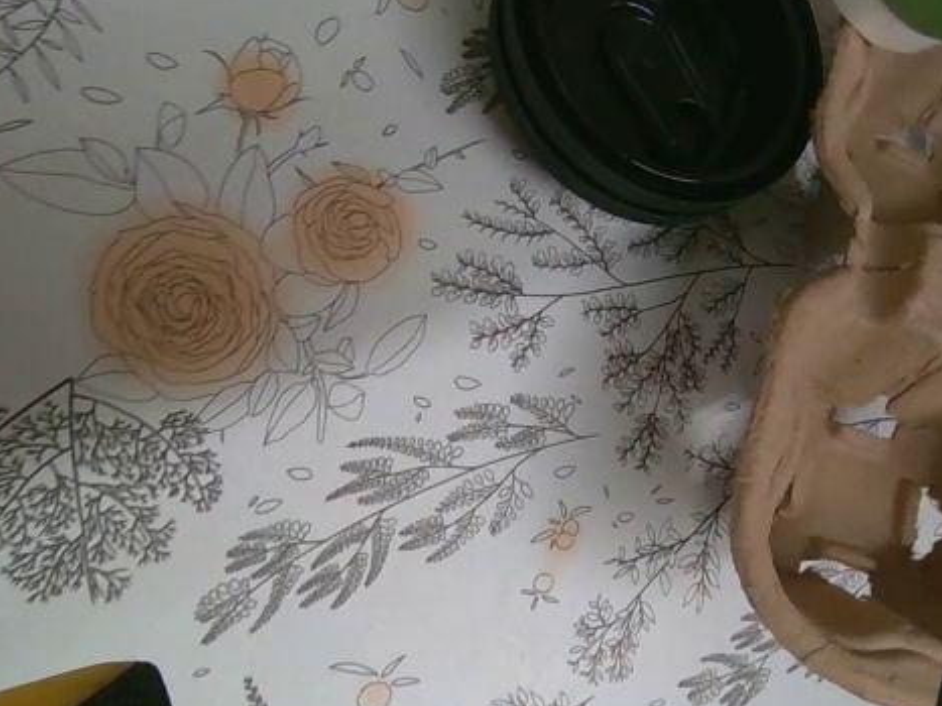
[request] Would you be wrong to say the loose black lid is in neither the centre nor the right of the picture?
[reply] Yes.
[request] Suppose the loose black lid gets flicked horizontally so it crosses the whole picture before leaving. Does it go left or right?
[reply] Left.
